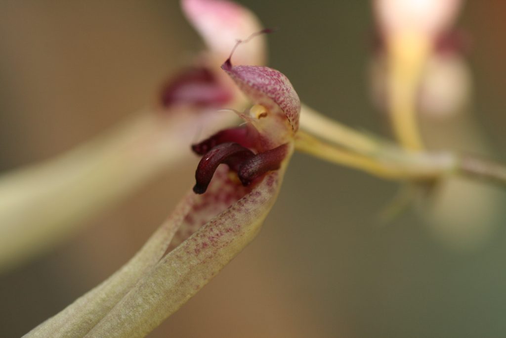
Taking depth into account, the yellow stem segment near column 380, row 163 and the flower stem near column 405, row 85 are 1.2 inches apart.
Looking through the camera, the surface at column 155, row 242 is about 2.8 inches away.
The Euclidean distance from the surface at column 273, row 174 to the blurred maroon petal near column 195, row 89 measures 1.4 inches.
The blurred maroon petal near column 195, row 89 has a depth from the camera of 4.1 inches.
